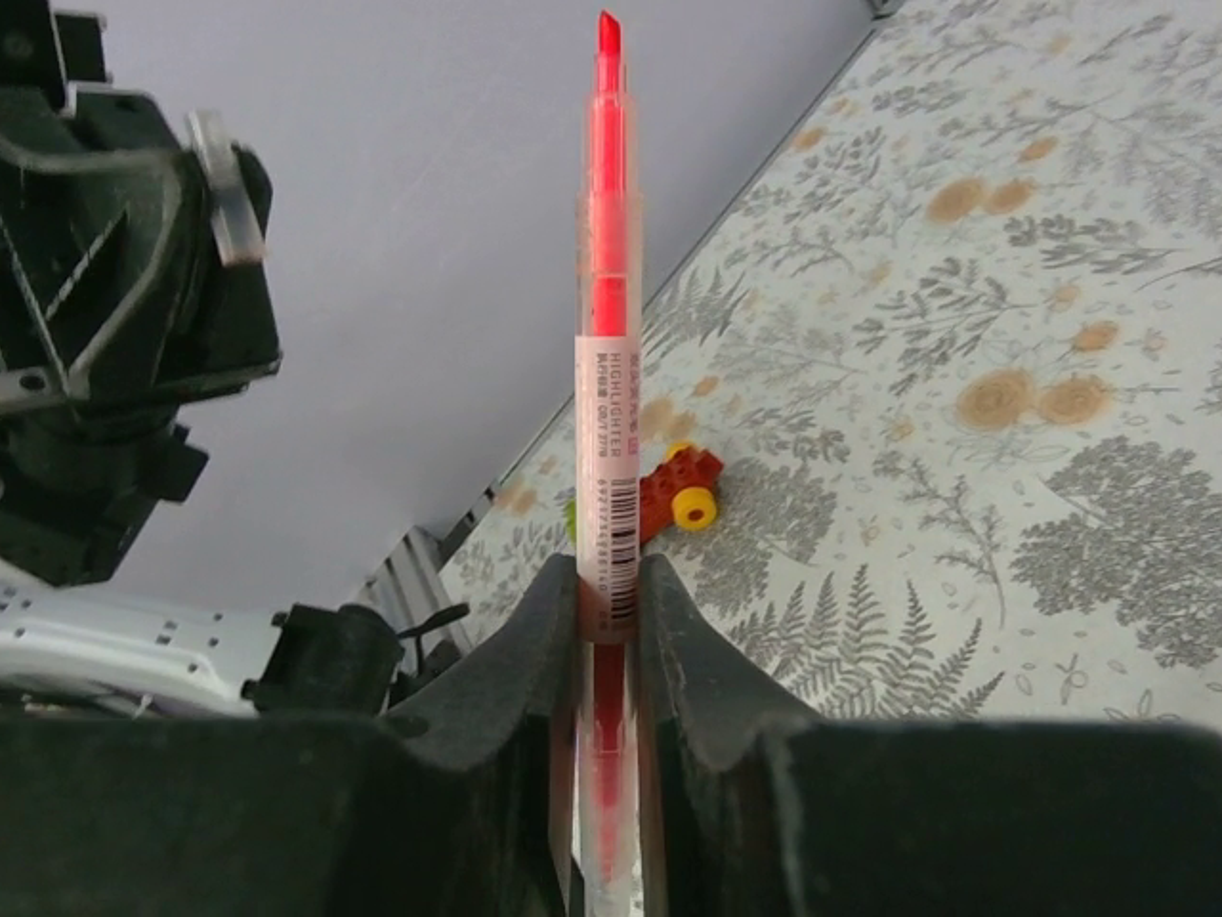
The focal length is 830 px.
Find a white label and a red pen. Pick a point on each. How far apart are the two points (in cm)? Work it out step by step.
White label: at (608, 354), depth ≈ 12.2 cm
Red pen: at (608, 209), depth ≈ 11.9 cm
Offset across the image ≈ 2.1 cm
Depth offset = 12.2 - 11.9 = 0.3 cm
Straight-line distance = √(offset across the image² + depth offset²) = √(2.1² + 0.3²) = 2.1 cm
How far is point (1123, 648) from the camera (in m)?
0.322
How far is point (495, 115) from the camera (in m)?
0.745
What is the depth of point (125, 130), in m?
0.248
